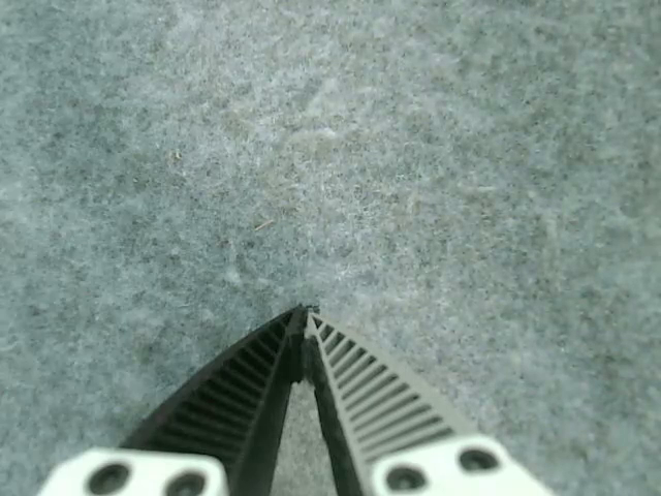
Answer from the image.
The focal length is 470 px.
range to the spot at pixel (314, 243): 13.8 centimetres.
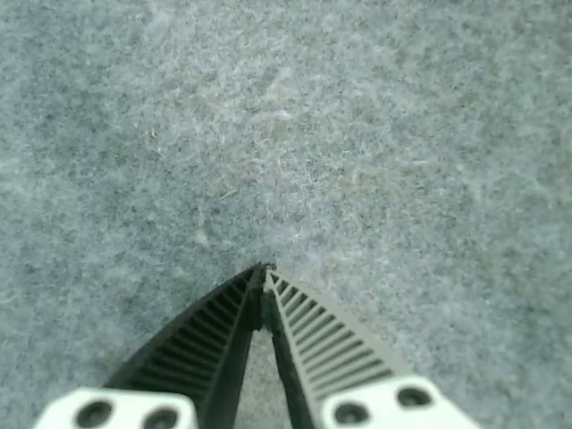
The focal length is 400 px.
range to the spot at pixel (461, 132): 14.0 centimetres.
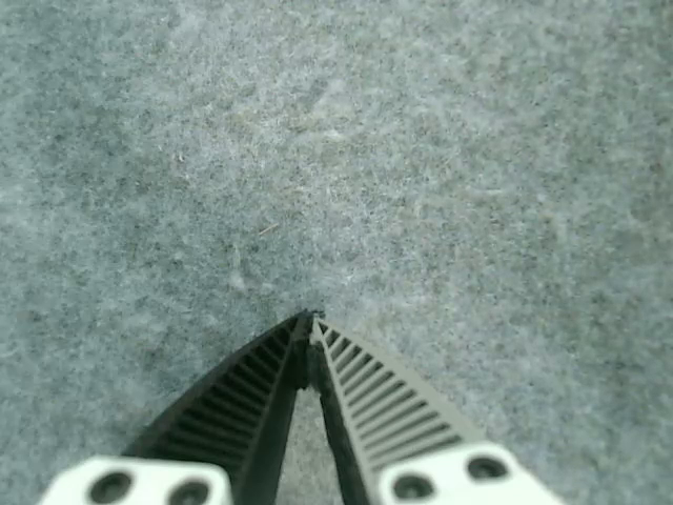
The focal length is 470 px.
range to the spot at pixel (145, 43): 14.5 centimetres.
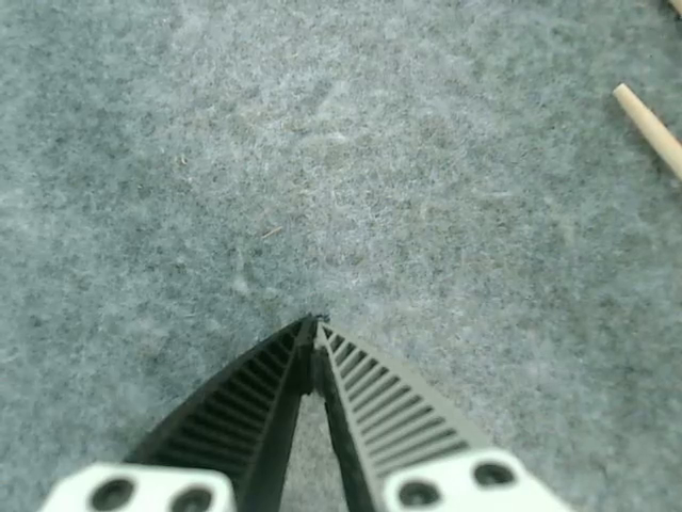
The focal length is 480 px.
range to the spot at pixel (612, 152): 14.0 centimetres.
